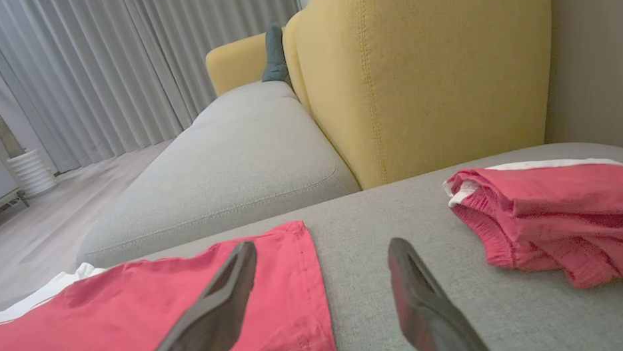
**Question:** Is there a yellow backrest in view? Reply YES or NO.
**Answer:** YES

**Question:** Who is nearer to the camera, the point at column 358, row 110 or the point at column 196, row 97?
**Answer:** point at column 358, row 110

**Question:** For the point at column 63, row 31 and the point at column 102, row 208, how much farther from the camera is the first (feet)?
**Answer:** 4.1

